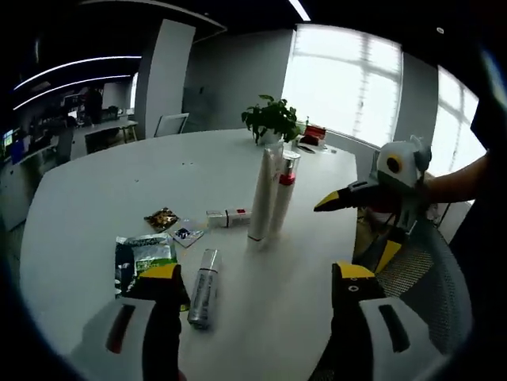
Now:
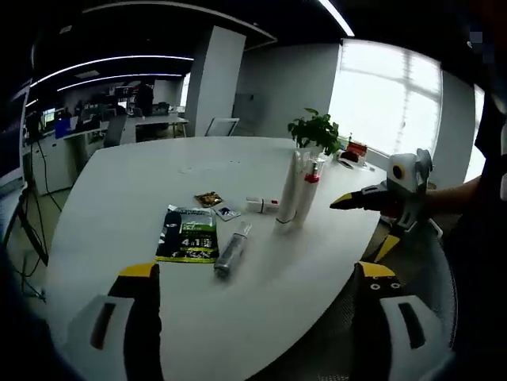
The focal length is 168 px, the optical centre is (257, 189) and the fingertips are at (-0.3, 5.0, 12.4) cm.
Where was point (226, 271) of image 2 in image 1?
[202, 324]
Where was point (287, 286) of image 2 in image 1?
[280, 321]
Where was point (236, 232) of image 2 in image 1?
[202, 267]
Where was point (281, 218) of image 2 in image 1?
[255, 235]
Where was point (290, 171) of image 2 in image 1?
[261, 176]
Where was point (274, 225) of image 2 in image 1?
[246, 244]
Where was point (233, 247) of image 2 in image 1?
[203, 290]
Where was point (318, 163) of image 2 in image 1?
[293, 160]
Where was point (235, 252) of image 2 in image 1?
[208, 296]
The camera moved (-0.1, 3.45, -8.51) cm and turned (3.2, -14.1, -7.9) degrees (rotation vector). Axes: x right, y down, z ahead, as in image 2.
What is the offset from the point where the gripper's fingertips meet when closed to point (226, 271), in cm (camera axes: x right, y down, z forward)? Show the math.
Same point in image 1: (202, 324)
Lens distortion: too large to triangulate
Estimated depth: about 22.9 cm
Right of the camera: about -4.7 cm
Down from the camera: about 12.2 cm
Offset = (right, down, depth) - fingertips = (-4.7, 12.2, 22.9) - (-0.3, 5.0, 12.4) = (-4.4, 7.2, 10.5) cm
Would closing now pinch that exact spot? no
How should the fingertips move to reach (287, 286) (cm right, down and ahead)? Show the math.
Same point in image 1: (280, 321)
Lens distortion: too large to triangulate
Estimated depth: about 24.3 cm
Right of the camera: about 5.1 cm
Down from the camera: about 16.0 cm
Offset = (right, down, depth) - fingertips = (5.1, 16.0, 24.3) - (-0.3, 5.0, 12.4) = (5.4, 11.0, 11.9) cm
Would closing now pinch that exact spot? no
